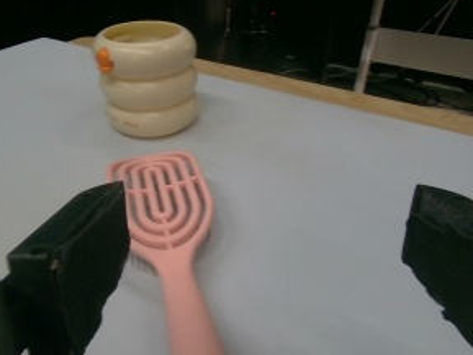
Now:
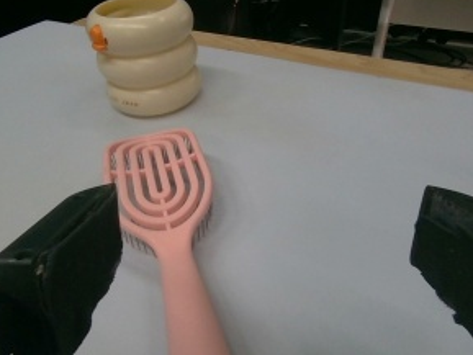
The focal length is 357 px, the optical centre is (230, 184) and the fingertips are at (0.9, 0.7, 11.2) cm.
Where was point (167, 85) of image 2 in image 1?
[167, 109]
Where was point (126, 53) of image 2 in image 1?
[130, 76]
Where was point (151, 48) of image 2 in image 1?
[154, 73]
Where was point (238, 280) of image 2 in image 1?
[235, 300]
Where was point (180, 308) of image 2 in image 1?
[184, 326]
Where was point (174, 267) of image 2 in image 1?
[175, 284]
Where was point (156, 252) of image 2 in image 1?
[157, 270]
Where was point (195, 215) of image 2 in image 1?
[196, 235]
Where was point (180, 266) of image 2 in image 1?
[181, 283]
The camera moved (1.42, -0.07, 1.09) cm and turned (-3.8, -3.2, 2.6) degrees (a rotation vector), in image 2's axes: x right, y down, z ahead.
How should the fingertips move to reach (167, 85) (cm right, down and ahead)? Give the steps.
In image 1: (167, 109)
Lens distortion: small
With the camera's turn undone = (167, 109) rotated by (3.8, 3.2, -2.6) degrees = (183, 87)
Disparity in x = 183 - 167 = 16 px
Pixels from centre = 183 - 230 = -47 px
Depth = (focal length * move right - pixels from centre * move ahead) / disparity = (357 * 1.42 - (-47) * 1.09) / 16 = (506.94 - (-51.23)) / 16 = 558.17 / 16 = 34.9 cm
Right of the camera = (x - centre x) * depth / focal length = (167 - 230) * 34.9 / 357 = -6.2 cm
Down from the camera = (y - centre y) * depth / focal length = (85 - 184) * 34.9 / 357 = -9.7 cm
Offset = (right, down, depth) - fingertips = (-6.2, -9.7, 34.9) - (0.9, 0.7, 11.2) = (-7.1, -10.4, 23.7) cm
Would the fingertips close on that exact spot? no
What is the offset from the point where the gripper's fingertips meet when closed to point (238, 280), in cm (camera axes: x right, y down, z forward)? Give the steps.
In image 1: (235, 300)
Lens distortion: small
With the camera's turn undone = (235, 300) rotated by (3.8, 3.2, -2.6) degrees = (259, 274)
Disparity in x = 259 - 238 = 21 px
Pixels from centre = 259 - 230 = 29 px
Depth = (focal length * move right - pixels from centre * move ahead) / disparity = (357 * 1.42 - 29 * 1.09) / 21 = (506.94 - 31.61) / 21 = 475.33 / 21 = 22.6 cm
Right of the camera = (x - centre x) * depth / focal length = (238 - 230) * 22.6 / 357 = 0.5 cm
Down from the camera = (y - centre y) * depth / focal length = (280 - 184) * 22.6 / 357 = 6.1 cm
Offset = (right, down, depth) - fingertips = (0.5, 6.1, 22.6) - (0.9, 0.7, 11.2) = (-0.4, 5.4, 11.4) cm
Would the fingertips close on that exact spot? no
